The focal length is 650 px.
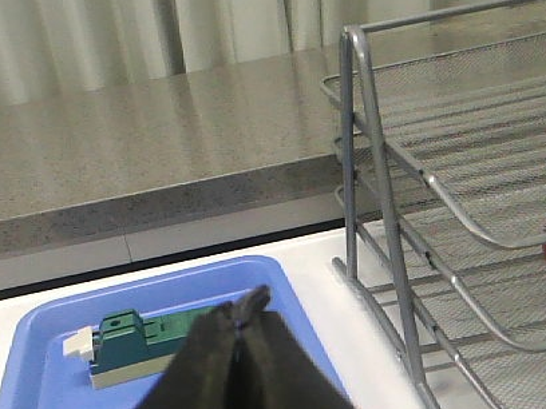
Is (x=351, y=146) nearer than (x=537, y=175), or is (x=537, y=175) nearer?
(x=537, y=175)

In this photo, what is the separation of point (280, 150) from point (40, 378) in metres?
0.367

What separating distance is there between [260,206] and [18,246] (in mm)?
274

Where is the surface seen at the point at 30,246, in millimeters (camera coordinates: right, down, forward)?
(-271, 47, 719)

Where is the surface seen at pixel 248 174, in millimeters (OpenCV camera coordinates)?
(-28, -34, 731)

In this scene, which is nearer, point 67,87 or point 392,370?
point 392,370

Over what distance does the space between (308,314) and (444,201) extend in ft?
0.872

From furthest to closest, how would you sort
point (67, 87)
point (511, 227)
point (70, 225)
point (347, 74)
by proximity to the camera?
1. point (67, 87)
2. point (70, 225)
3. point (347, 74)
4. point (511, 227)

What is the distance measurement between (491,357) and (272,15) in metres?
0.893

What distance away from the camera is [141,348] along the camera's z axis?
0.552m

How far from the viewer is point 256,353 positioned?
0.313 feet

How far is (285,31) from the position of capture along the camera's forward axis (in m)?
1.288

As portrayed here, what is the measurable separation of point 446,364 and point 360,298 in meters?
0.121

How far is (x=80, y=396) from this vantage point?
0.550 metres

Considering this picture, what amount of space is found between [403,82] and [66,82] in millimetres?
810

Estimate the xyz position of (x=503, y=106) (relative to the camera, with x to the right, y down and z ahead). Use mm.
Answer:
(206, -88, 603)

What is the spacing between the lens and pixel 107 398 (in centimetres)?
54.3

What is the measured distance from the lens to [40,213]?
2.317ft

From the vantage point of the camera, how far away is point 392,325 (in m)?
0.549

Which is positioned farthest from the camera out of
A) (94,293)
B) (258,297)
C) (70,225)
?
(70,225)

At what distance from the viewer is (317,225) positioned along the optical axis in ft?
2.551

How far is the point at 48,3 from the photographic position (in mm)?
1202

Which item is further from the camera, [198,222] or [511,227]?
[198,222]
